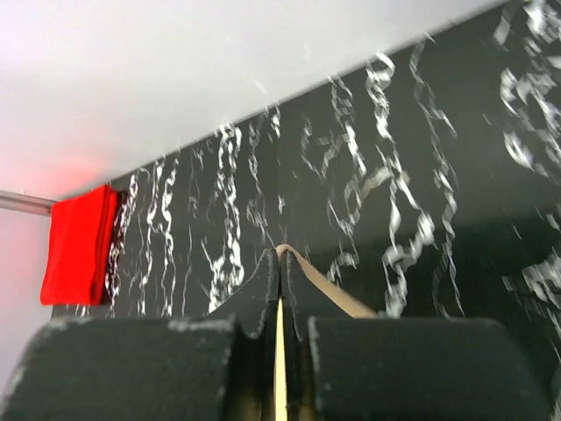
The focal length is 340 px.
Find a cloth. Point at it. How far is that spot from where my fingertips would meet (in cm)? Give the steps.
Where the fingertips would meet: at (279, 259), depth: about 14.9 cm
Cloth: at (82, 219), depth: about 64.4 cm
Ahead = object depth - fingertip depth = 64.4 - 14.9 = 49.5 cm
Right of the fingertips: about -37.9 cm
Down from the fingertips: about -0.9 cm
Total distance = sqrt(ahead^2 + right^2 + down^2) = sqrt(49.5^2 + (-37.9)^2 + (-0.9)^2) = 62.3 cm
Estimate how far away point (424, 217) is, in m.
0.29
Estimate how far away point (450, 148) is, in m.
0.29
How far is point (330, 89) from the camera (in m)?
0.38
